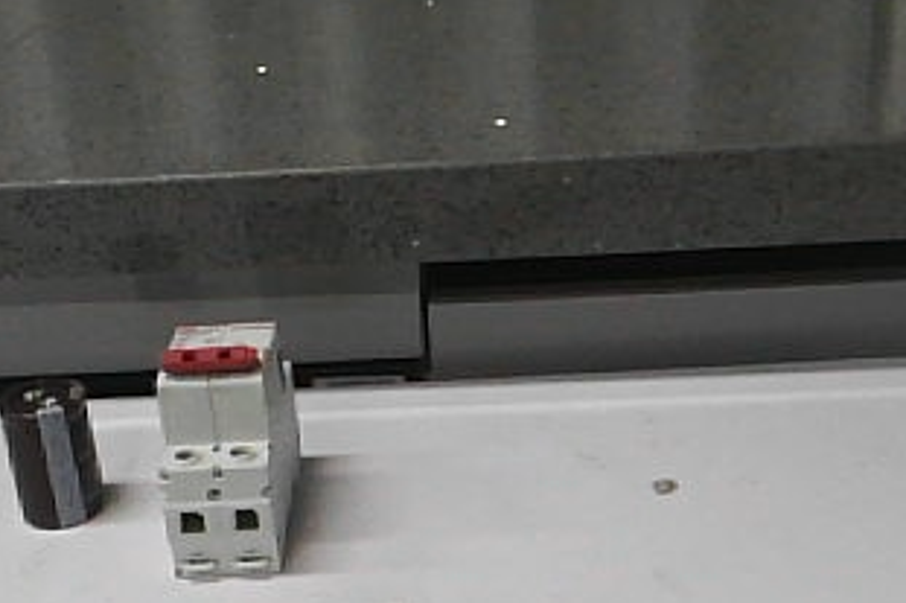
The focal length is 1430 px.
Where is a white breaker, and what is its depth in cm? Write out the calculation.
Position in the image: (225, 383)
Opposite edges: (224, 324), (234, 575)
Size in pixels = √((234 - 224)² + (575 - 324)²) = 251 px
Real size ≈ 8.2 cm
Distance from the camera = focal length × real size / size in pixels = 1430 × 8.2 / 251 = 46.7 cm
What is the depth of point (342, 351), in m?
0.586
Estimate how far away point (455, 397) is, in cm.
57.0
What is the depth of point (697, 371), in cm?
57.4
